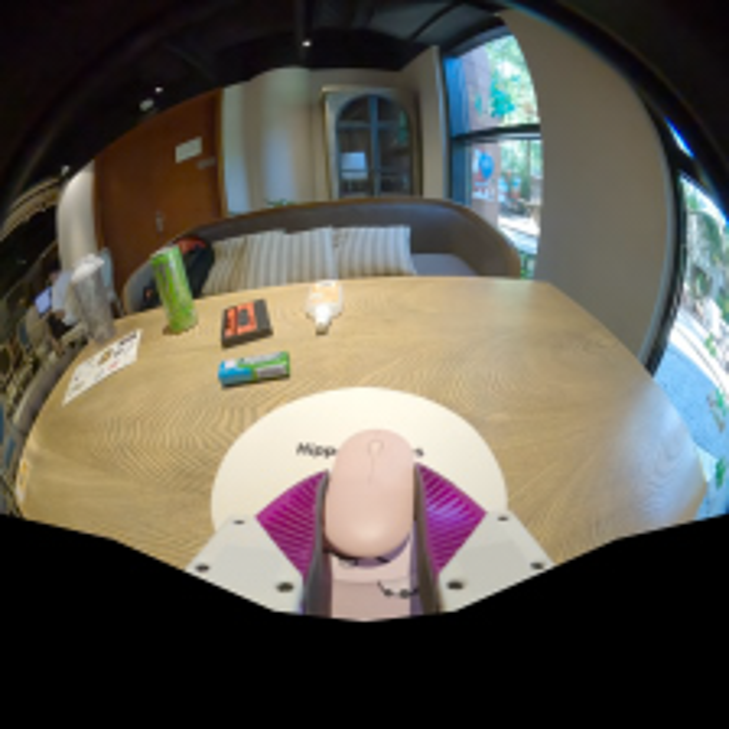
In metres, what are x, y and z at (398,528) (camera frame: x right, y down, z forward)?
(0.014, 0.071, 0.107)

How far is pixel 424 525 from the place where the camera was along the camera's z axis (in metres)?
0.09

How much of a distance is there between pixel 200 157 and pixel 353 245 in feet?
8.16

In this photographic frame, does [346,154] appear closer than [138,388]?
No

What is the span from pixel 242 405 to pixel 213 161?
123.42 inches

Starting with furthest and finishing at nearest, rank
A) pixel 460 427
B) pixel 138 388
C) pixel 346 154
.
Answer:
1. pixel 346 154
2. pixel 138 388
3. pixel 460 427

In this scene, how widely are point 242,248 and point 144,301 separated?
0.56m

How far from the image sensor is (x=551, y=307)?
44.3cm

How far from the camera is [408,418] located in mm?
248

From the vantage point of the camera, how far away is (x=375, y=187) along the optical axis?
2.12 m

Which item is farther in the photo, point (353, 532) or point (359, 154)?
point (359, 154)

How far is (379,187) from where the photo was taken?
213.3 centimetres

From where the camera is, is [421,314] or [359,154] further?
[359,154]

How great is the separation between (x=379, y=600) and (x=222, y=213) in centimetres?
312.7

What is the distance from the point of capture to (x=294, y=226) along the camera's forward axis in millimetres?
1308

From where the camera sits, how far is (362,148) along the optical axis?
6.331ft

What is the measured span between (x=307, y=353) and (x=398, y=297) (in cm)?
20.1

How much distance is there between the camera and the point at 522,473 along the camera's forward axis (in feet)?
0.63

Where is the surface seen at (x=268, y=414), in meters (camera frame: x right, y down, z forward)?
(-0.091, 0.048, 0.256)

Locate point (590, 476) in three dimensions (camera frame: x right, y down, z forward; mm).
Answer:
(200, 100, 174)

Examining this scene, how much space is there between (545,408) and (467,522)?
0.22 meters

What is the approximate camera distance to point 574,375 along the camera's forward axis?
285 mm

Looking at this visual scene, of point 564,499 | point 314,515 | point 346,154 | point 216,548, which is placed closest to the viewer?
point 216,548
